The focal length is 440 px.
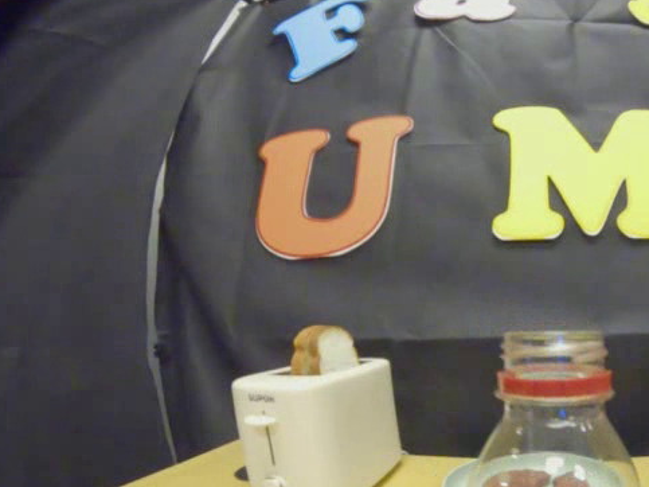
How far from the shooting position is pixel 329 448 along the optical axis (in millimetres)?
383

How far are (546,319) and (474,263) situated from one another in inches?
5.74

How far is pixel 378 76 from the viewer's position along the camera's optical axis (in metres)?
0.862

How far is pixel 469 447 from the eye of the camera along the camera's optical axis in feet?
1.796

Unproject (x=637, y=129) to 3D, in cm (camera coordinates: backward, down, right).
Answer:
(-59.2, -25.6, 48.1)

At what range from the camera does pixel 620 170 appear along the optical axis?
581 millimetres

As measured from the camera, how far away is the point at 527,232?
0.612 m

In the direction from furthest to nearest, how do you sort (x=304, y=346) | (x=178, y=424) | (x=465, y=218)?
(x=178, y=424) > (x=465, y=218) > (x=304, y=346)

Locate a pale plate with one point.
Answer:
(458, 482)

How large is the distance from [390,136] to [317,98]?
9.11 inches

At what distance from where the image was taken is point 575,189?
602 mm

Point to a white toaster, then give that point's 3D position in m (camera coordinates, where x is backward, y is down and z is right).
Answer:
[317,433], at (-0.383, 0.197, -0.018)

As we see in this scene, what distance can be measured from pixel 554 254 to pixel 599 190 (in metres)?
0.146

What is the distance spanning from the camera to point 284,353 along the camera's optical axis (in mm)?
747

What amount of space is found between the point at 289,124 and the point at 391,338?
0.557 m

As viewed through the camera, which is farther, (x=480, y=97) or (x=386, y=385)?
(x=480, y=97)

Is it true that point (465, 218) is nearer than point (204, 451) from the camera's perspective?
Yes

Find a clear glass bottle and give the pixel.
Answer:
(551, 484)

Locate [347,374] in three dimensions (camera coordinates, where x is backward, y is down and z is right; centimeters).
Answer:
(-44.8, 15.5, 2.0)

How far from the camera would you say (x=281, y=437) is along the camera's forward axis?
386mm
